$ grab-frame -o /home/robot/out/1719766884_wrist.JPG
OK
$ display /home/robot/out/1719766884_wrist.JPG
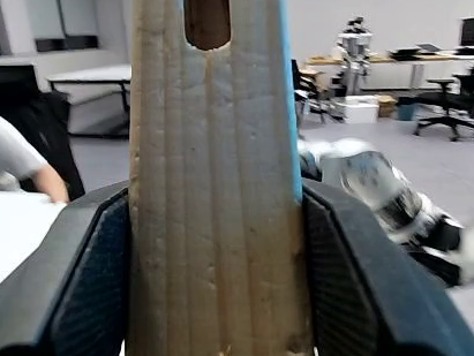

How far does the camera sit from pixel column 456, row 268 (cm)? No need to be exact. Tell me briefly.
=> About 40cm.
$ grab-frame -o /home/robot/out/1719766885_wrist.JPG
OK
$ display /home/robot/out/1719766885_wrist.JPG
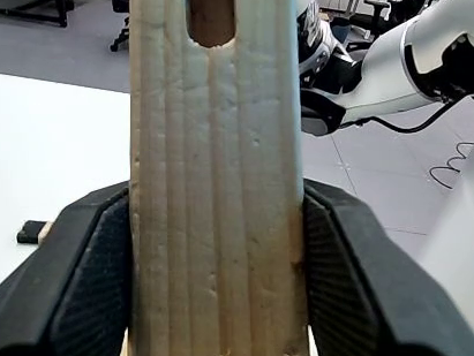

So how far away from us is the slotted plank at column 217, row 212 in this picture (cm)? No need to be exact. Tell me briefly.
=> Estimated at 8cm.
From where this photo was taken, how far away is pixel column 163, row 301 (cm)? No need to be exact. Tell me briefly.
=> Estimated at 8cm.
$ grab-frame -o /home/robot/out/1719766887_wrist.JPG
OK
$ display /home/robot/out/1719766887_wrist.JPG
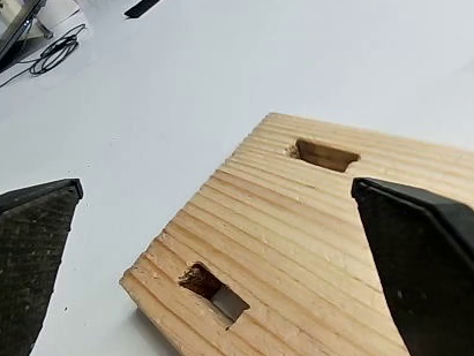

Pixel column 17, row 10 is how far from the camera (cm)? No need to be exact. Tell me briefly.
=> 87cm, roughly.
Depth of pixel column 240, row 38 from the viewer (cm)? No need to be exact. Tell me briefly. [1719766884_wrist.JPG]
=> I'd estimate 8cm.
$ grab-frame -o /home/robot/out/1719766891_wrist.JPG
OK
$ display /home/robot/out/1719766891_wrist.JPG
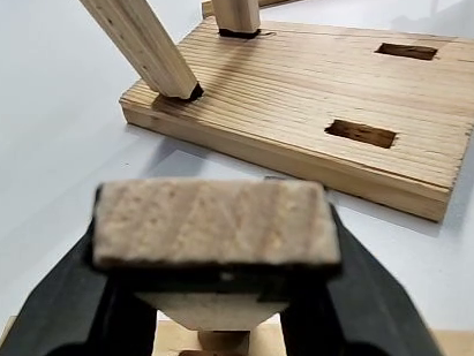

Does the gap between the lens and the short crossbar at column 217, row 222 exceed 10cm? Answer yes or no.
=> no
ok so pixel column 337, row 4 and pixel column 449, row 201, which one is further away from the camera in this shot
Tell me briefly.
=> Pixel column 337, row 4 is the farther one.
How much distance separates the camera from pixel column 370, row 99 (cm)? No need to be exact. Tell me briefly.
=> Maybe 23cm.
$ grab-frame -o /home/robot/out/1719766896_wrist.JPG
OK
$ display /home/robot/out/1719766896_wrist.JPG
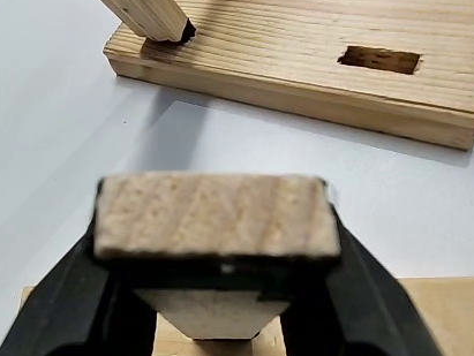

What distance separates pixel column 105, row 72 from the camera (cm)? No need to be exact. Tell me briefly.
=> The camera is 26cm from pixel column 105, row 72.
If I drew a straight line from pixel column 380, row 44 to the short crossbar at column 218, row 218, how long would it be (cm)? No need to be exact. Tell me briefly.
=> They're about 17cm apart.
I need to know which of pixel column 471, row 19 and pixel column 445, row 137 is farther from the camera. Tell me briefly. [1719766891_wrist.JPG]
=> Looks like pixel column 471, row 19.
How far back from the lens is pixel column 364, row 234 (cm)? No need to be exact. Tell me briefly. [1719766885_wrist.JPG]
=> Estimated at 7cm.
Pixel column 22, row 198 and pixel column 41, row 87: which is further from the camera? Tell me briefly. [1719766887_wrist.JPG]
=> Pixel column 41, row 87, I'd say.
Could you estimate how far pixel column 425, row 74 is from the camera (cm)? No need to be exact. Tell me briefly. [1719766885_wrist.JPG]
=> Close to 32cm.
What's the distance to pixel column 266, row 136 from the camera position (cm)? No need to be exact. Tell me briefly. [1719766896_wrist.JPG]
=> It's 21cm away.
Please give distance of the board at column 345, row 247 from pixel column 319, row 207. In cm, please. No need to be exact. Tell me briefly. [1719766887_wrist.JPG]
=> I get 2cm.
